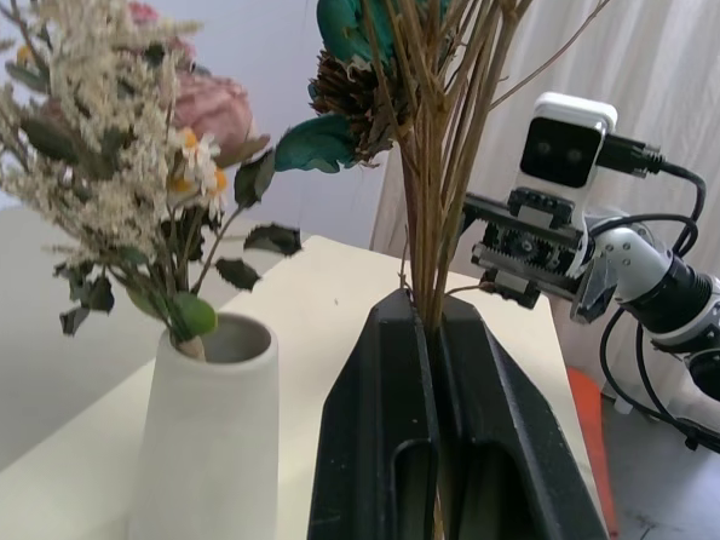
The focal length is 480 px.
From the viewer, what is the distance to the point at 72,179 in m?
0.177

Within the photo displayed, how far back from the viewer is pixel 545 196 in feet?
0.889

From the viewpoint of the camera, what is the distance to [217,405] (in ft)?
0.709

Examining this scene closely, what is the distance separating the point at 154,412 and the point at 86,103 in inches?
5.59

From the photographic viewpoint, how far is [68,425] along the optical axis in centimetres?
34.5

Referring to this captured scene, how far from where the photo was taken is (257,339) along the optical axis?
252mm

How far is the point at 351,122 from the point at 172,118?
0.271 ft

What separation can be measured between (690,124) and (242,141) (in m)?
1.566

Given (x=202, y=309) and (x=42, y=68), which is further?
(x=202, y=309)

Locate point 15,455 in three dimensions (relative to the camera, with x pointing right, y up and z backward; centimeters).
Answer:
(-22.8, -12.3, -31.4)

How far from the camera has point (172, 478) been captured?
0.745 feet

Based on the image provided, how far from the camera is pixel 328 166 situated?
0.469 feet

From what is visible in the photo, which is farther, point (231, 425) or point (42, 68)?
point (231, 425)

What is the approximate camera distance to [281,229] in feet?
0.687

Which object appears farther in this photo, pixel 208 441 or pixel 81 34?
pixel 208 441

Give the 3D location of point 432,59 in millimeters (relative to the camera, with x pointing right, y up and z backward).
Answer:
(12, 34, -76)

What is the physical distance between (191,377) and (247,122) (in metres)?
0.114

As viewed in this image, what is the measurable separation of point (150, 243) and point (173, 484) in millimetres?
119

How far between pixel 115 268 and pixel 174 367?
0.051m

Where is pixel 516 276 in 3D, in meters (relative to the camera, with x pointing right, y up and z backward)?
(0.093, -0.004, -0.282)

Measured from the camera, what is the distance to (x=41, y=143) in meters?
0.176
